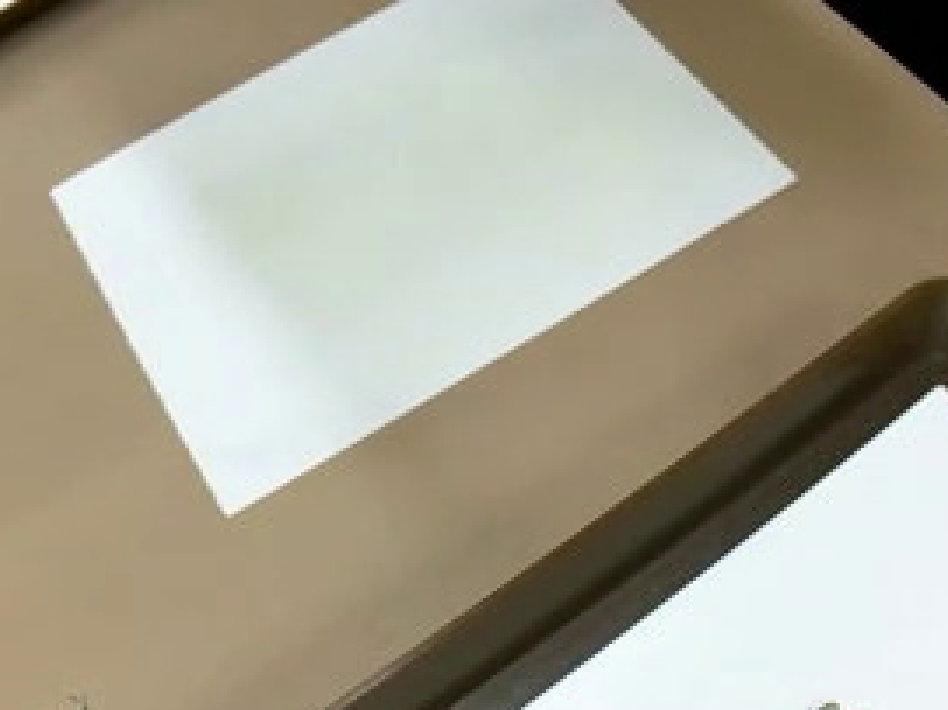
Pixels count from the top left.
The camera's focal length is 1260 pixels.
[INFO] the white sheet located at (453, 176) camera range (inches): 22.9
